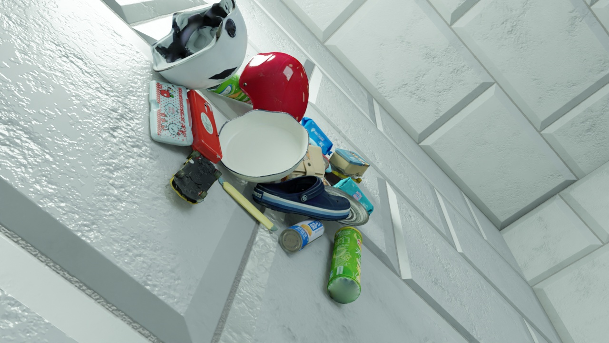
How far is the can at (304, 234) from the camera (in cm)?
96.1
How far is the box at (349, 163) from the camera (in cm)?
150.8
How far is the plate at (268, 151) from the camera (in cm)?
97.2
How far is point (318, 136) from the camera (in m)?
1.41
